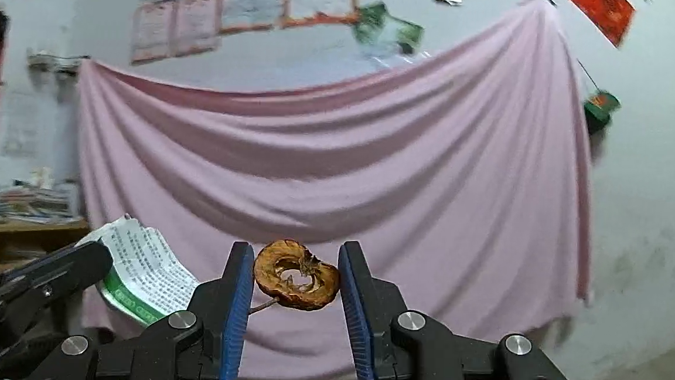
[request] What's the camera depth reading for the brown dried fruit slice @ (282, 255), in centimeters? Leave out the unit.
[reply] 11.8
[request] Can you estimate how long the brown dried fruit slice @ (282, 255) is, in centimeters? Leave out the unit.
[reply] 2.8
